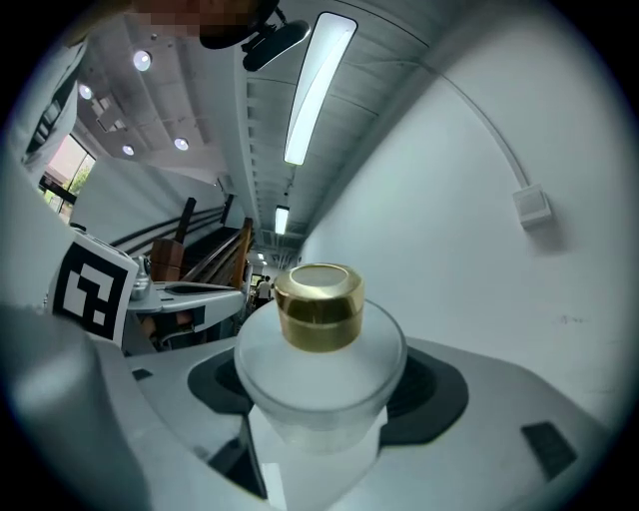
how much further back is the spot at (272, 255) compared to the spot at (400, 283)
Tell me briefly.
Around 410.2 centimetres, I think.
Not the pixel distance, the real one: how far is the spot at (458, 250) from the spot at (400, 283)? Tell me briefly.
Close to 29.7 centimetres.
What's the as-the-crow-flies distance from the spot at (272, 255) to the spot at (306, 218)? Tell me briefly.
They're about 214.8 centimetres apart.
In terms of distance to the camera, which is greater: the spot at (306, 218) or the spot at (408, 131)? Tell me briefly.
I think the spot at (306, 218).
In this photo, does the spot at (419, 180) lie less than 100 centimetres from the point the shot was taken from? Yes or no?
Yes.
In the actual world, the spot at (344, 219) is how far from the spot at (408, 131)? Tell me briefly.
Looks like 89.6 centimetres.
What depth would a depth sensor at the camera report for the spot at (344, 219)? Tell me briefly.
Depth: 142.0 centimetres.
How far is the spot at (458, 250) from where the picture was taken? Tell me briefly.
It's roughly 39.9 centimetres from the lens.
